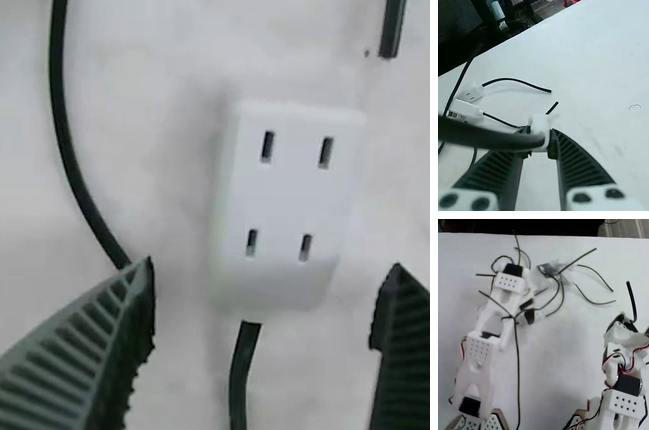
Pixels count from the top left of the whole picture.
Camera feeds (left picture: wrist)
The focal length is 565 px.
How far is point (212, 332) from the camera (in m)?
0.168
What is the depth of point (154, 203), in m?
0.152
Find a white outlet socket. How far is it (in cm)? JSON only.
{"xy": [286, 208], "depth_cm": 14.4}
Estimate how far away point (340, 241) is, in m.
0.147
